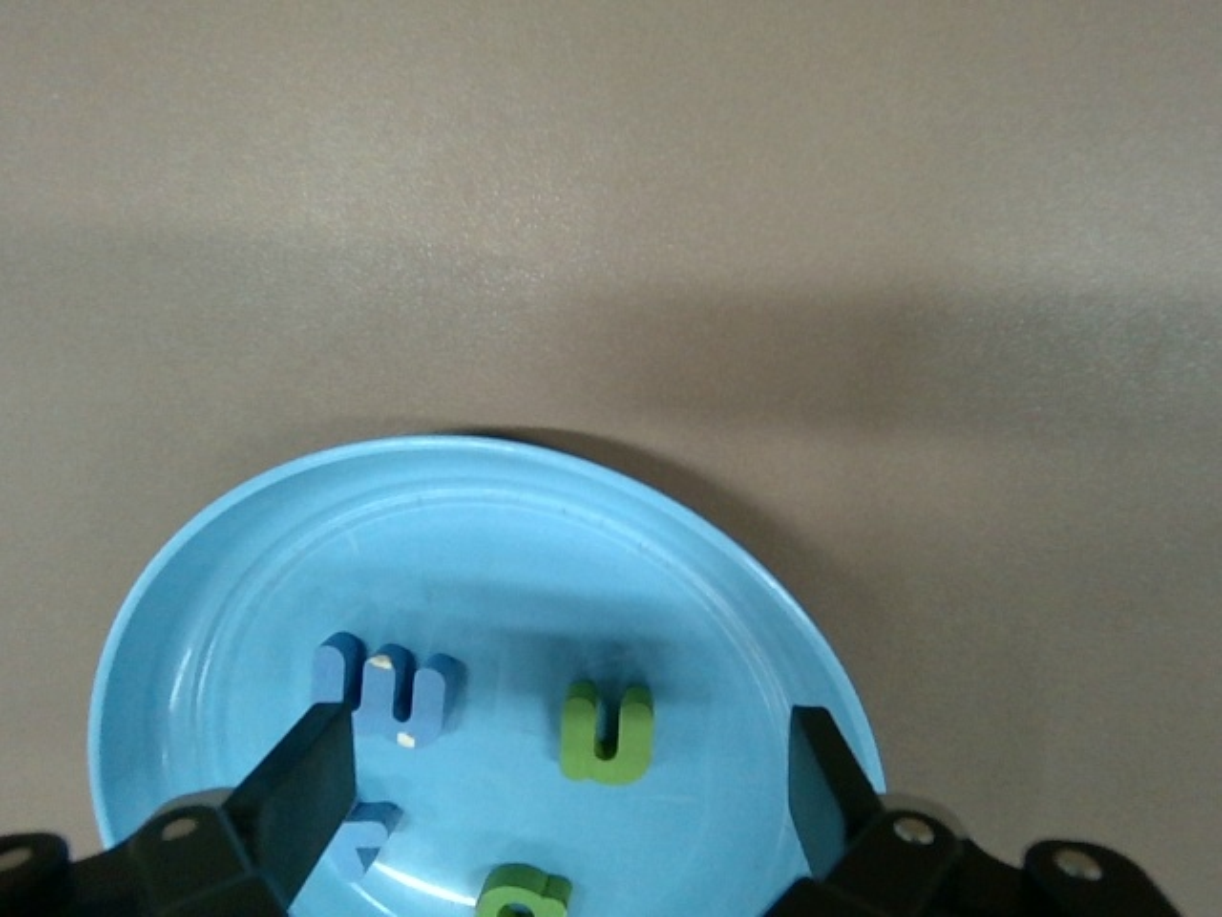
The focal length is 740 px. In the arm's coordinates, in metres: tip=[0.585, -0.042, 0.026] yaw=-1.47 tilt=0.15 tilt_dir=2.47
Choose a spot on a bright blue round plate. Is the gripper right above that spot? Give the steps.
Bright blue round plate: pixel (510, 558)
Spot straight below the gripper: (584, 699)
Error right in the image ≈ -0.019 m
Error up in the image ≈ 0.034 m
Image right, in the arm's axes = (cos(yaw), sin(yaw)) = (cos(-1.47), sin(-1.47)) = (0.101, -0.995)
Image up, in the arm's axes = (-sin(yaw), cos(yaw)) = (0.995, 0.101)
Move = error right × image right + error up × image up = -0.019 × (0.101, -0.995) + 0.034 × (0.995, 0.101) = (0.032, 0.022) m
Target = tip + move = (0.585, -0.042) + (0.032, 0.022) = (0.617, -0.020) m
Length of the move = √(0.032² + 0.022²) = 0.039 m
Lined up (within 0.02 m)? 0.039 ≥ 0.02, so no
